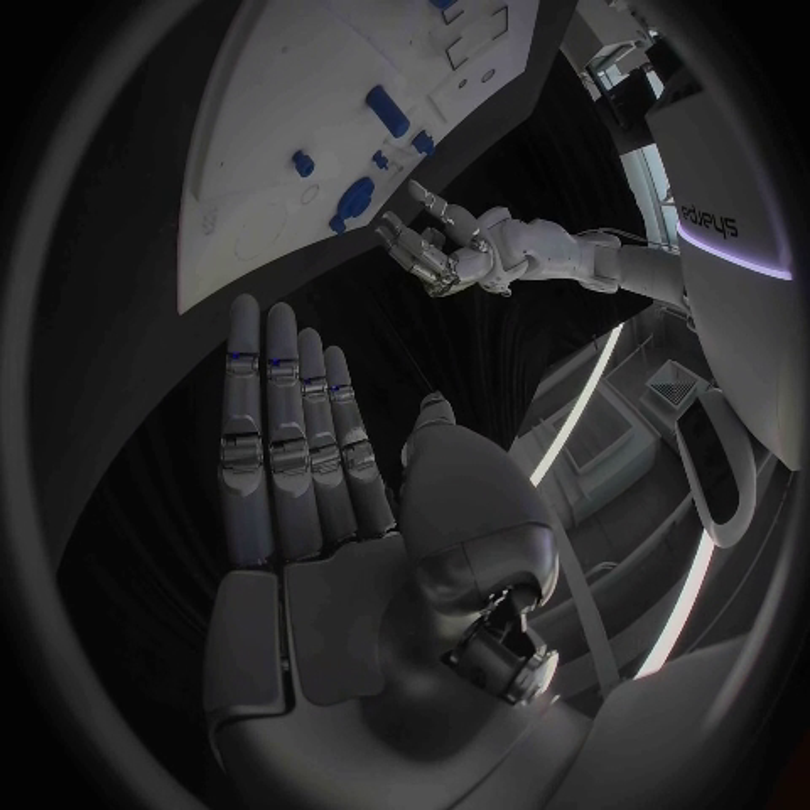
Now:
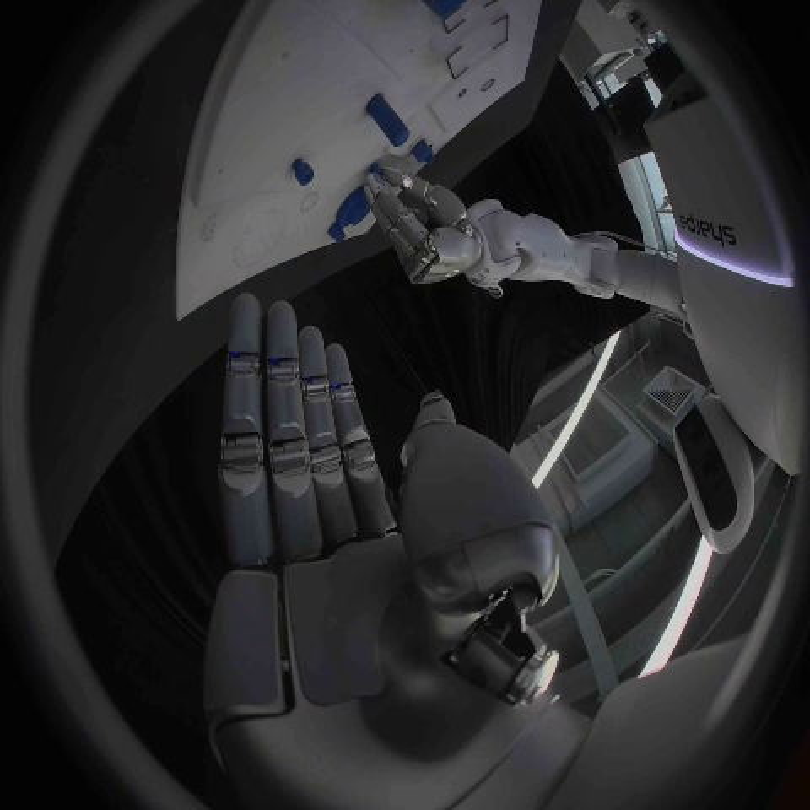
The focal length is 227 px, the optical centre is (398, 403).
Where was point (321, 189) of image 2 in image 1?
[322, 181]
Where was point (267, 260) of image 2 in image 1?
[268, 253]
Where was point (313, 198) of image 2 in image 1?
[313, 190]
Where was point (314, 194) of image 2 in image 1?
[315, 187]
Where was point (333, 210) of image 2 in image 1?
[333, 202]
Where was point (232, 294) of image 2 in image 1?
[232, 292]
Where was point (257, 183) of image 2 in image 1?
[258, 175]
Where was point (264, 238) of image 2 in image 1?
[265, 231]
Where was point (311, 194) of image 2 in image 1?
[312, 187]
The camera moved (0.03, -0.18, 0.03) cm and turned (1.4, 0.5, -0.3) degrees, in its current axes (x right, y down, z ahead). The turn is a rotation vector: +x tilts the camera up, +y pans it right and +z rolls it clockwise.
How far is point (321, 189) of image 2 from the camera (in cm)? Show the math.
Same point in image 1: (322, 181)
Lens distortion: too large to triangulate
Estimated depth ≈ 18.6 cm
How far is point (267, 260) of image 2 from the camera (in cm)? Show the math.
Same point in image 1: (268, 253)
Lens distortion: too large to triangulate
Estimated depth ≈ 21.3 cm
